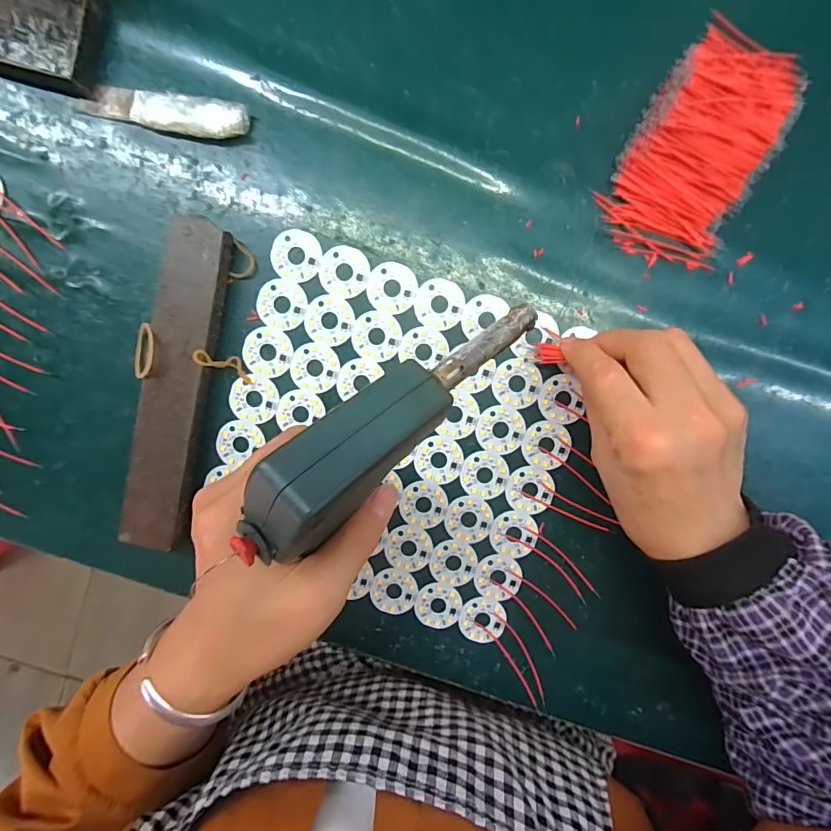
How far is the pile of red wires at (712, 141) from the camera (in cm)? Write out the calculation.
Opposite edges: (758, 43), (633, 254)
Actual span ≈ 14.1 cm
Span in pixels = √((758 − 633)² + (254 − 43)²) = 245 px
Focal length ≈ 460 px
Distance = focal length × actual span / span in pixels = 460 × 14.1 / 245 = 26.5 cm
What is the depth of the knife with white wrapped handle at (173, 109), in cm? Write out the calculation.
Opposite edges: (79, 101), (250, 125)
Actual span ≈ 10.2 cm
Span in pixels = √((250 − 79)² + (125 − 101)²) = 173 px
Distance = focal length × actual span / span in pixels = 460 × 10.2 / 173 = 27.1 cm
